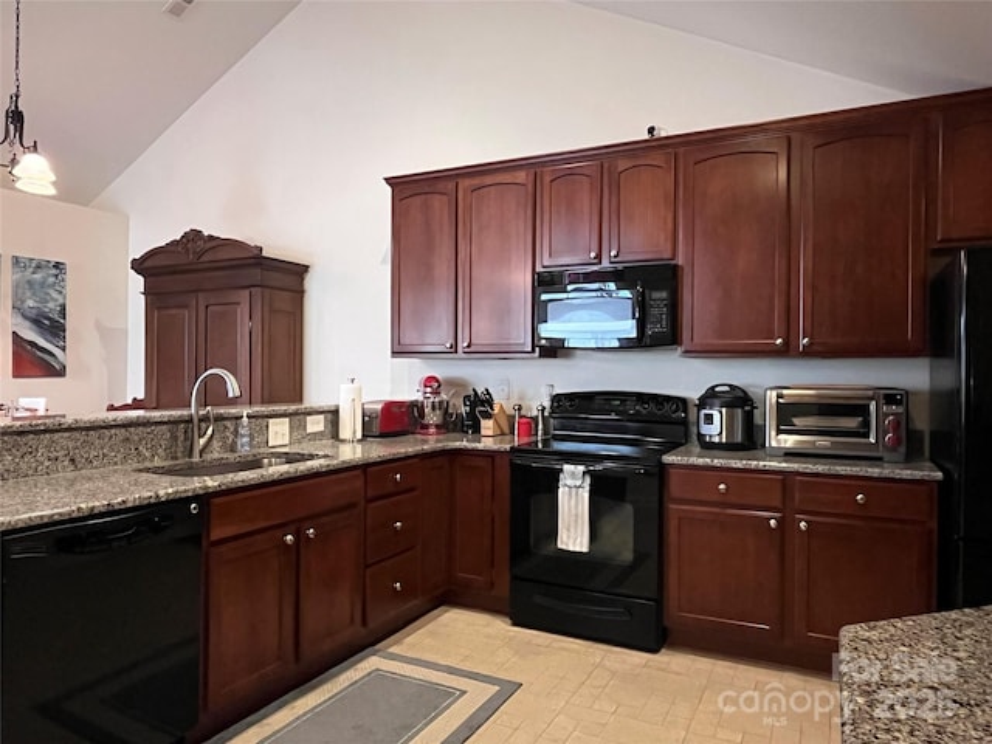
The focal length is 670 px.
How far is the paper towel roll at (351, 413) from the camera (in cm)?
359.0
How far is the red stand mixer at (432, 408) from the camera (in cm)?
404.7
